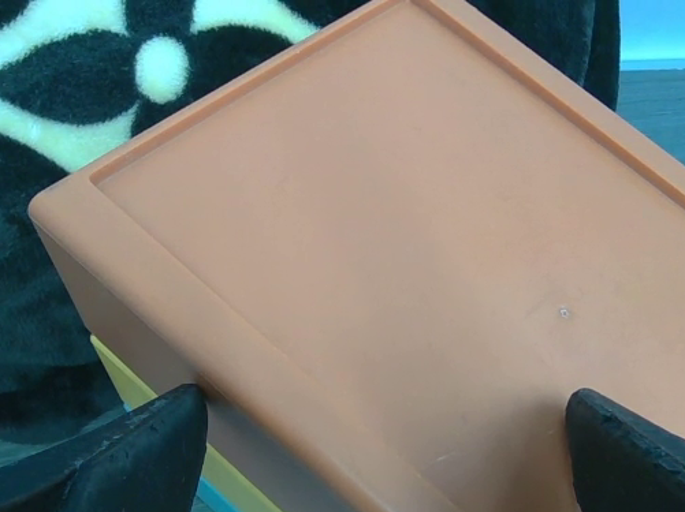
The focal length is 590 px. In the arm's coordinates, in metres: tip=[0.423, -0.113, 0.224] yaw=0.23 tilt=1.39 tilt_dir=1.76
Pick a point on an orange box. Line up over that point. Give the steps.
Orange box: pixel (495, 273)
Going straight down, the gripper lands at: (381, 401)
Error right in the image ≈ 0.029 m
Error up in the image ≈ 0.035 m
Image right, in the arm's axes = (cos(yaw), sin(yaw)) = (cos(0.23), sin(0.23)) = (0.974, 0.228)
Image up, in the arm's axes = (-sin(yaw), cos(yaw)) = (-0.228, 0.974)
Move = error right × image right + error up × image up = 0.029 × (0.974, 0.228) + 0.035 × (-0.228, 0.974) = (0.020, 0.041) m
Target = tip + move = (0.423, -0.113) + (0.020, 0.041) = (0.443, -0.072) m
Length of the move = √(0.020² + 0.041²) = 0.046 m
Lined up already (within 0.02 m)? 0.046 ≥ 0.02, so no
